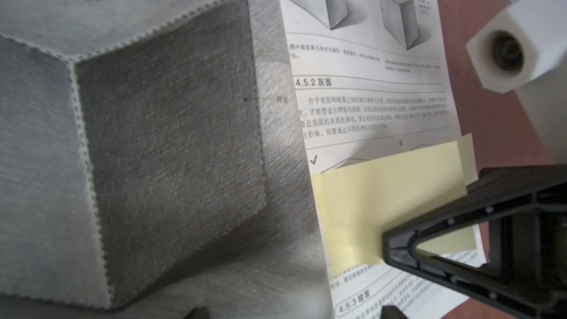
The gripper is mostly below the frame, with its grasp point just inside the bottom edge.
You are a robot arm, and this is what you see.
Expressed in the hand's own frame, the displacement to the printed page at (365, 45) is 46 mm right, 92 mm up and 116 mm forward.
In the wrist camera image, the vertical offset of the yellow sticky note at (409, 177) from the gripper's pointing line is 26 mm up.
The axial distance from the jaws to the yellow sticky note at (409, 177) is 61 mm.
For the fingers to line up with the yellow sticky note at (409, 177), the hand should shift 66 mm right.
